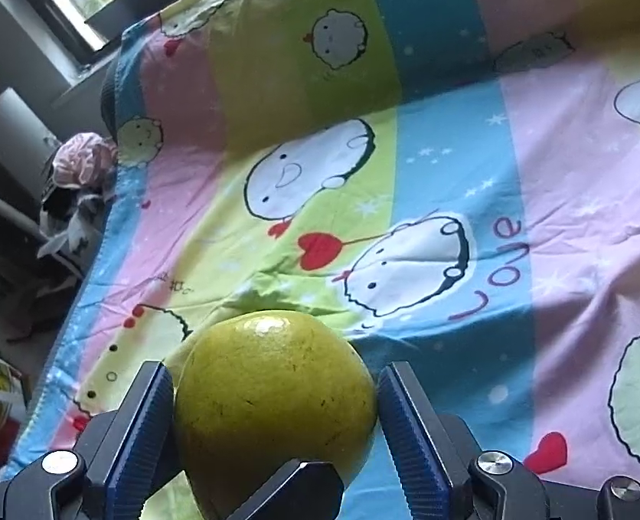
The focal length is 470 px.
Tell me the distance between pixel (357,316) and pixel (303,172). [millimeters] 230
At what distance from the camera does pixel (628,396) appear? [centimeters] 20.0
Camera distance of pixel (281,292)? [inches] 15.4
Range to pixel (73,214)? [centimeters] 75.0
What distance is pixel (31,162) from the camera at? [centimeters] 103.1
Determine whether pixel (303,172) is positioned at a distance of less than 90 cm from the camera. yep
